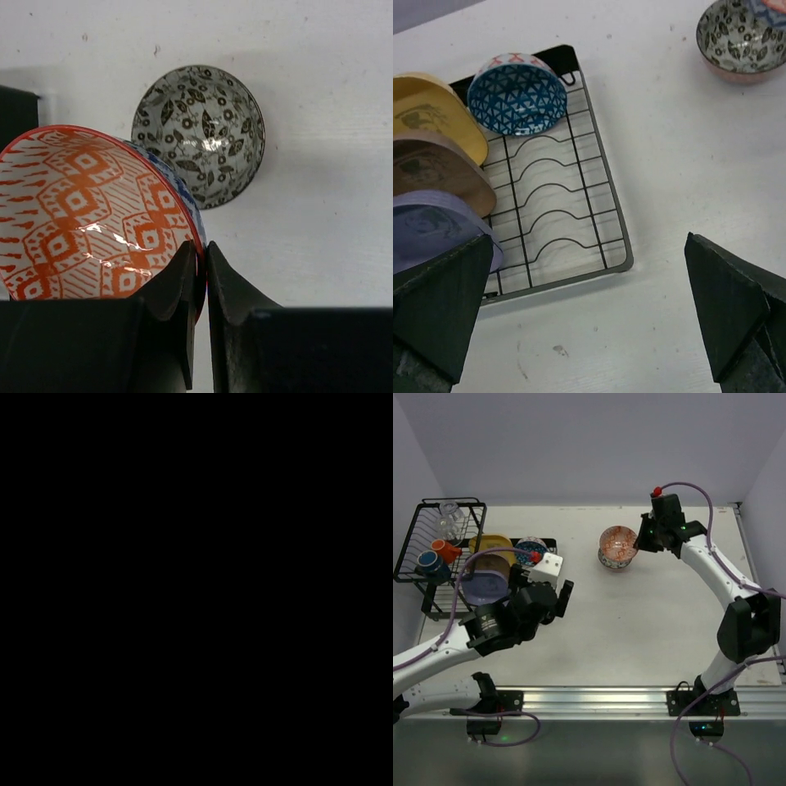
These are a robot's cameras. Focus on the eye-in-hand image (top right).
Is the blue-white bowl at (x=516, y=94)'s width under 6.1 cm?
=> no
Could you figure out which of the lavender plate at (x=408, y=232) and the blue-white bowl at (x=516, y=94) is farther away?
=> the blue-white bowl
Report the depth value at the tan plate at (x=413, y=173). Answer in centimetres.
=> 34.5 cm
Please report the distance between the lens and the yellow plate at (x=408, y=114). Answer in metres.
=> 0.390 m
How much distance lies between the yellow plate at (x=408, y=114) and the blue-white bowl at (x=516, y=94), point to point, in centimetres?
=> 13.2 cm
